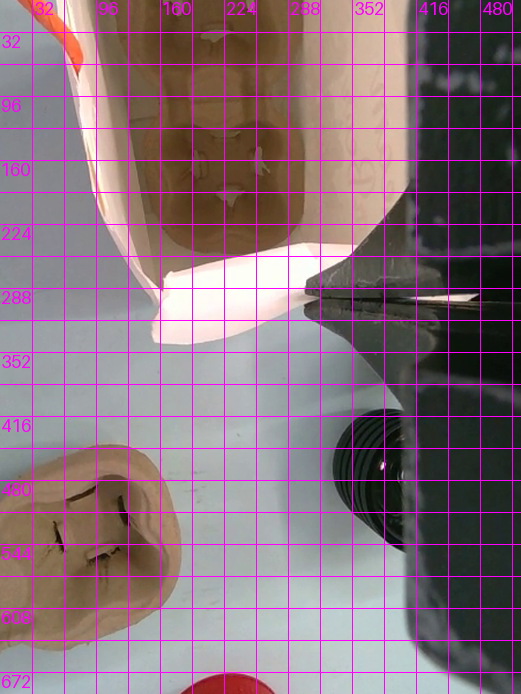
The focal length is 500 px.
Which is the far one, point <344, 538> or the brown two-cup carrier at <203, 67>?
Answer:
point <344, 538>
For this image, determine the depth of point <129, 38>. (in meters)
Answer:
0.237
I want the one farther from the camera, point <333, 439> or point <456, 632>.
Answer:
point <333, 439>
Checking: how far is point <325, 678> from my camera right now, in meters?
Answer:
0.430
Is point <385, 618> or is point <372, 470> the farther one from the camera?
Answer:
point <385, 618>
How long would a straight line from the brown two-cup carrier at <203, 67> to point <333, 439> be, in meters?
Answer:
0.291
